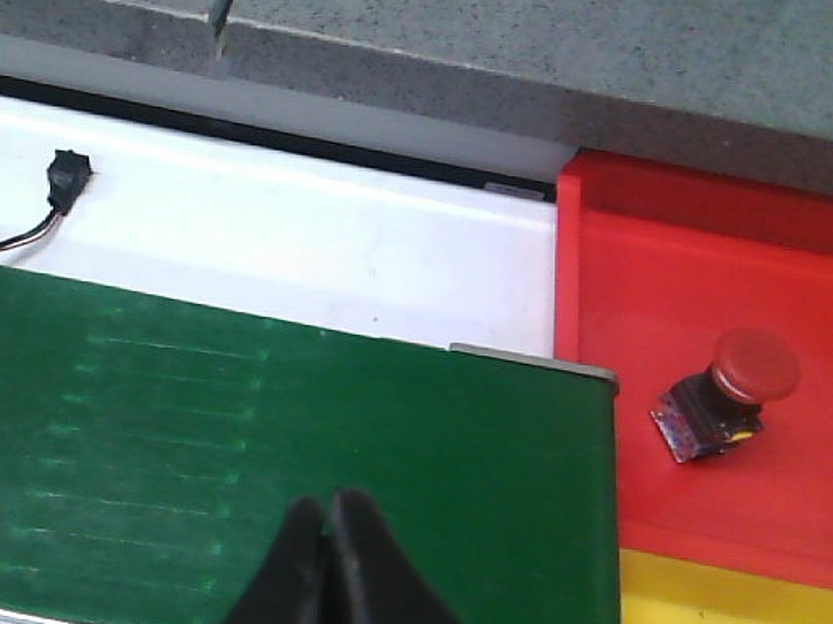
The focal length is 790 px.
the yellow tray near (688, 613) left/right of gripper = Right.
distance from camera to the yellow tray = 37.8 centimetres.
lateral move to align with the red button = 19.3 centimetres right.
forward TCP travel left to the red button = 24.1 centimetres.
